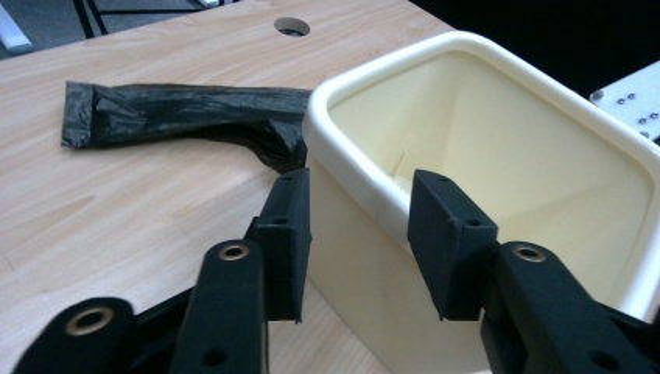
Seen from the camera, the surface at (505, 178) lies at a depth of 10.1 inches.
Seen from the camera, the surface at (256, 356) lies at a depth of 1.9 inches.
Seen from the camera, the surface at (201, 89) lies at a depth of 12.9 inches.
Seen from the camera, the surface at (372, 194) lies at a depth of 5.9 inches.
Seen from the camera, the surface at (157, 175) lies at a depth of 11.2 inches.
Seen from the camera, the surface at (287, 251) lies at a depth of 3.0 inches.
